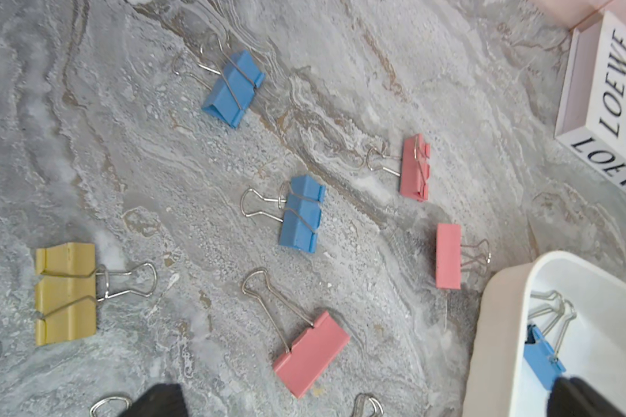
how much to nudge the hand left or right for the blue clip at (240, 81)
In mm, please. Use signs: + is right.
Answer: -94
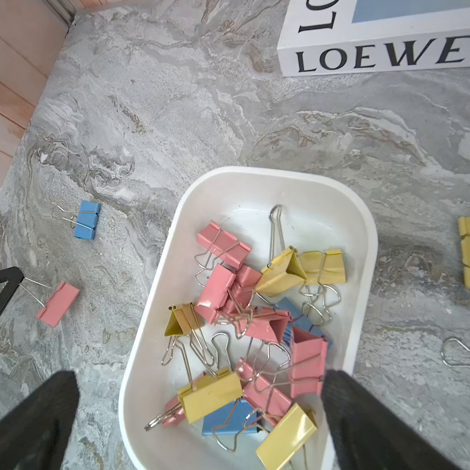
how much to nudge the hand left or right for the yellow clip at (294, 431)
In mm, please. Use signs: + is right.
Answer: +69
